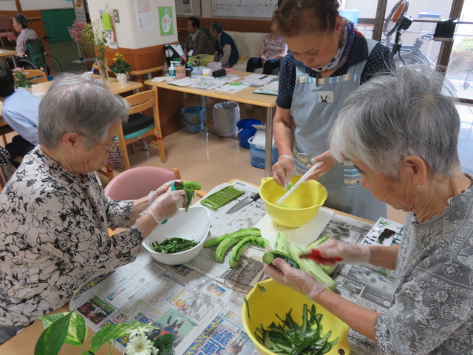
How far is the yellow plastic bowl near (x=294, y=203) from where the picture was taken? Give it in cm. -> 171.5 cm.
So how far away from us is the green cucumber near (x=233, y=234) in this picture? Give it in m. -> 1.518 m.
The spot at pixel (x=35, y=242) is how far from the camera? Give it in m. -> 1.249 m.
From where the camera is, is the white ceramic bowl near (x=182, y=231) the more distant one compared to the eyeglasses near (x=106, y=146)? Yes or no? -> Yes.
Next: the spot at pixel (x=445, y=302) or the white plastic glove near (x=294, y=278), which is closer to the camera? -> The spot at pixel (x=445, y=302).
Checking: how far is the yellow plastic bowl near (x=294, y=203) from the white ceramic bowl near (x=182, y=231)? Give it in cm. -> 44.9 cm.
